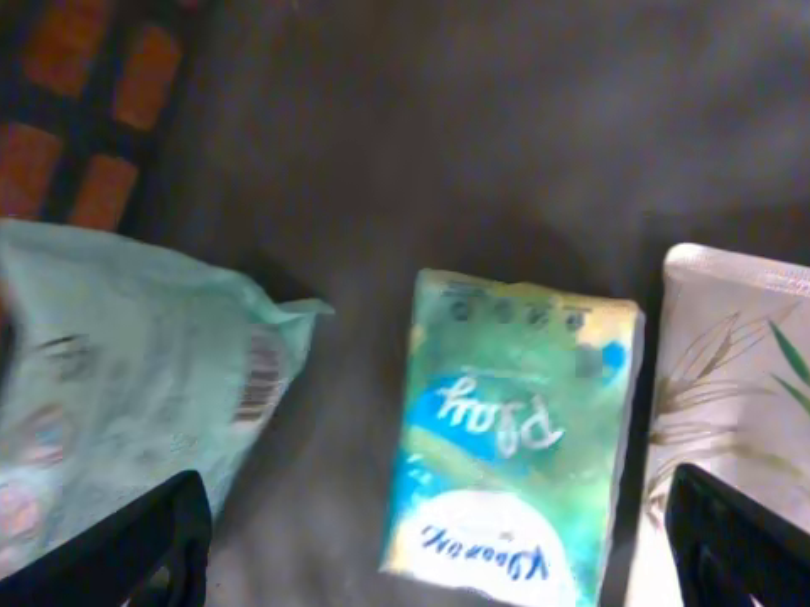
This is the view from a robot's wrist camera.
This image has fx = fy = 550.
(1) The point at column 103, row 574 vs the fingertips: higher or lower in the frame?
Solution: lower
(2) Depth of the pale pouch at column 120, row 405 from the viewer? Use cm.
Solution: 11.7
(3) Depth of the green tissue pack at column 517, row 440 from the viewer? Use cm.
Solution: 12.1
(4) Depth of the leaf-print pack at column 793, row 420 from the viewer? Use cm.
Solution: 11.5
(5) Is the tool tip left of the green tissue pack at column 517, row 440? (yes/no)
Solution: yes
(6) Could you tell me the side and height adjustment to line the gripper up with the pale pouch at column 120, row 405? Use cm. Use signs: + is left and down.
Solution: 6.8, -0.1
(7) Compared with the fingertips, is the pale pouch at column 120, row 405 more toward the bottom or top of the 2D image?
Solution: top
